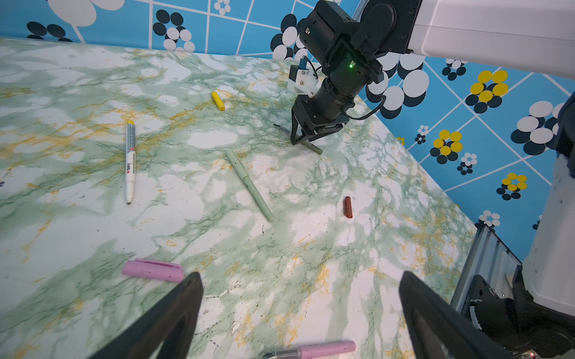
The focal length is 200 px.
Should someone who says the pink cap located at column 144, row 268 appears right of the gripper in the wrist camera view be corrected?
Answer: yes
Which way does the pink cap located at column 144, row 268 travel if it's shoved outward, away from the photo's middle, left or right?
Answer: left
